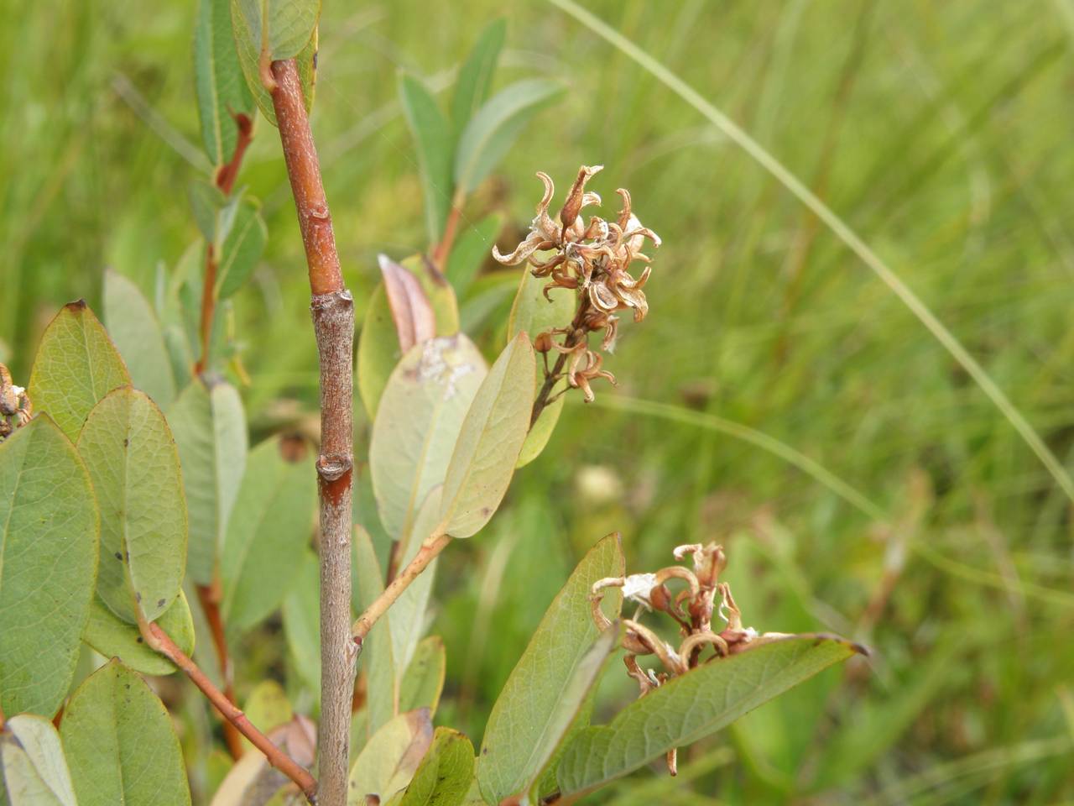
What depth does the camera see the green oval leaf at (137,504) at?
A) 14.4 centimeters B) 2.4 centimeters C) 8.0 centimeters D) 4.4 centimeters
A
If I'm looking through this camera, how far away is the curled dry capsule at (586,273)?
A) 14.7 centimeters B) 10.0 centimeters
A
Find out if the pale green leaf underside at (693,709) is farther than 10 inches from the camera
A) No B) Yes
A
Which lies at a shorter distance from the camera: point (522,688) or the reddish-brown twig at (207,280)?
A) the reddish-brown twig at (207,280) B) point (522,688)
B
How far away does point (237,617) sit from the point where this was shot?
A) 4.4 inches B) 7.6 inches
B
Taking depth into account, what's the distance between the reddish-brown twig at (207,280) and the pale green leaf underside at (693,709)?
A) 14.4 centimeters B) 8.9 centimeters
B
